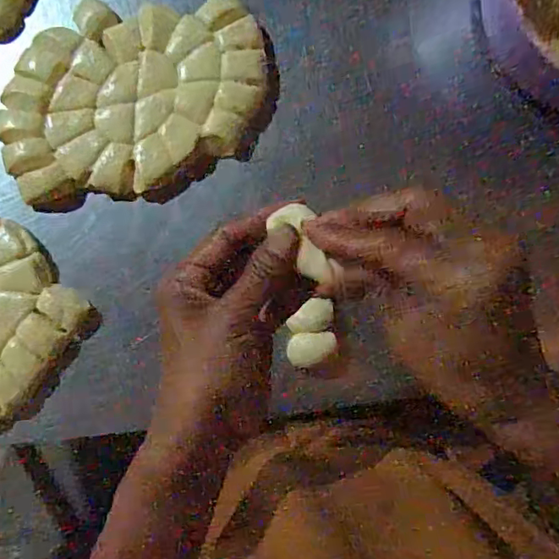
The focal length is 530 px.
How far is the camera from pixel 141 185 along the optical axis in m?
0.485

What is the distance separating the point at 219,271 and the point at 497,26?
1.179 feet

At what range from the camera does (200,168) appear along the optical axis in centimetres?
48.7

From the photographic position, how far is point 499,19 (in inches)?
19.63

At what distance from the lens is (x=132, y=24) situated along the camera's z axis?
1.578 feet

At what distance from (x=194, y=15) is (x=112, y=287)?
25.3 centimetres

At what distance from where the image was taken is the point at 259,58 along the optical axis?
0.482 meters

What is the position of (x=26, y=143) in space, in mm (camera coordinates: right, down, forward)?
(-234, -124, 475)

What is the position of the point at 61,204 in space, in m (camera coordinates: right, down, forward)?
(-0.206, -0.069, 0.483)

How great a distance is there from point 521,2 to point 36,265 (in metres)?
0.478

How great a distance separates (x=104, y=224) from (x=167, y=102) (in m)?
0.123

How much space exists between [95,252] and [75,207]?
0.047m

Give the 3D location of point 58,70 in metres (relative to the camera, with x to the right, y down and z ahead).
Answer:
(-0.202, -0.188, 0.476)

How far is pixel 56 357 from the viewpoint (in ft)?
1.564

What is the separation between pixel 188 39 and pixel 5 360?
336 mm

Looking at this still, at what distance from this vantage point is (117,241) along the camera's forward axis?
487 mm

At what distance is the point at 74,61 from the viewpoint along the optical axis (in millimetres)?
477

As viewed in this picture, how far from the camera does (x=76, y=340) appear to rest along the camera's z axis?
48.1cm
